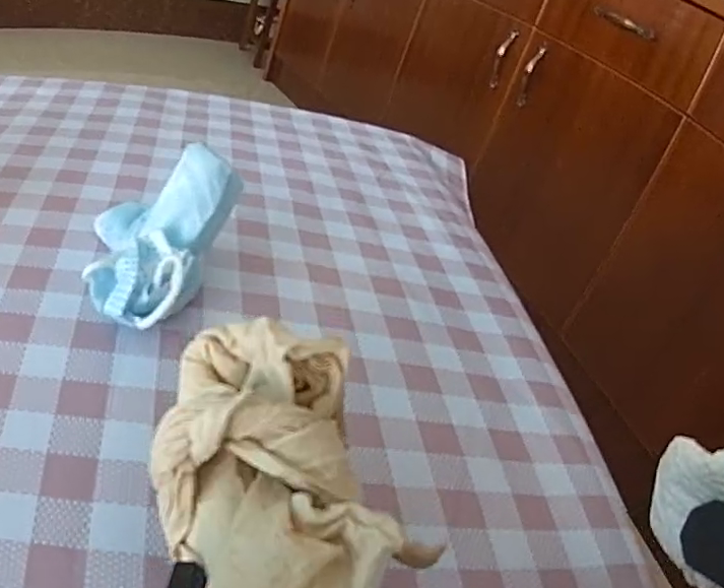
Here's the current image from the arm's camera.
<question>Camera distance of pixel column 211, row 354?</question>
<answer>Roughly 12.7 cm</answer>
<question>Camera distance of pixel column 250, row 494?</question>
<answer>Roughly 10.8 cm</answer>
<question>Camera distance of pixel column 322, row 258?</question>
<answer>Roughly 27.7 cm</answer>
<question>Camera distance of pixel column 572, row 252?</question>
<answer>Roughly 106.7 cm</answer>
